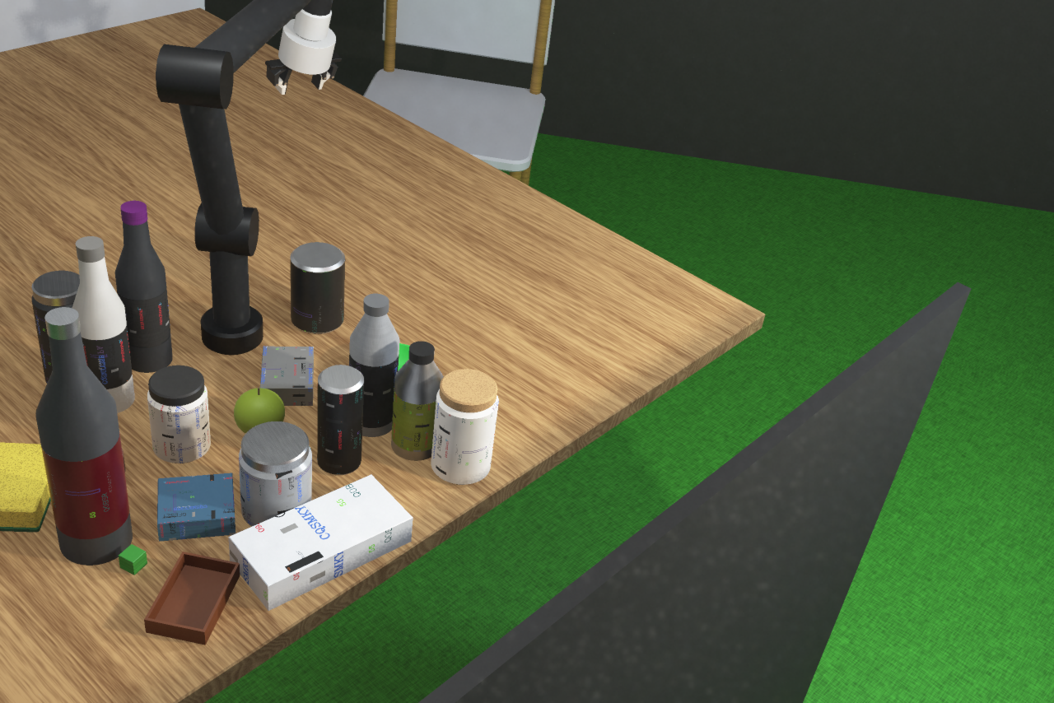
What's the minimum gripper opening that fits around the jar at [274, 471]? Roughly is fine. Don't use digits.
eight centimetres
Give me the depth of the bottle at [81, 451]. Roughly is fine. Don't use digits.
one hundred fifteen centimetres
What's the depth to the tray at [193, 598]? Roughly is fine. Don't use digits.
one hundred twenty-two centimetres
